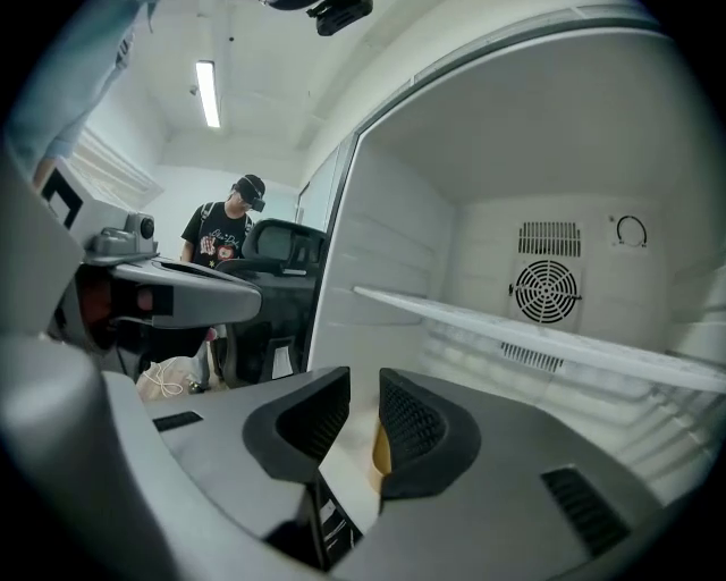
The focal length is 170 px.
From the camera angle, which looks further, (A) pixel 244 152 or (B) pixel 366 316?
(A) pixel 244 152

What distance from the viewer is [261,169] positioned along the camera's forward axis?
9.258ft

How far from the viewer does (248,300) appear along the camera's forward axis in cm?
10.8

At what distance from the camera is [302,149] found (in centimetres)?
300.2

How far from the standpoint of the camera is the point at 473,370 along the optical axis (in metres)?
0.224

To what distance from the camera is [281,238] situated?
1.867 ft

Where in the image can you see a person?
[231,227]

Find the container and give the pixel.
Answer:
(383, 454)

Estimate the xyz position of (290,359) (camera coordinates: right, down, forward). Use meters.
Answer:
(-0.358, 0.349, 0.773)

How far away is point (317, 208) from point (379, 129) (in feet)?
6.931

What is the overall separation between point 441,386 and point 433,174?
263mm

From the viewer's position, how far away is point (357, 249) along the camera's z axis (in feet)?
0.655

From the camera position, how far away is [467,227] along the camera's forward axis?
10.33 inches

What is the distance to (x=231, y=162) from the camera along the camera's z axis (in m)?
2.501

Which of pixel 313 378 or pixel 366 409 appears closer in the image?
pixel 313 378

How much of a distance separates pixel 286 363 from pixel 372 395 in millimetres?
672

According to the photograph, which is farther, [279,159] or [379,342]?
[279,159]

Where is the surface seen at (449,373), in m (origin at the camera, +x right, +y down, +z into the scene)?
(0.142, 0.143, 0.253)

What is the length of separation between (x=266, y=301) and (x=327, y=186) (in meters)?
1.693
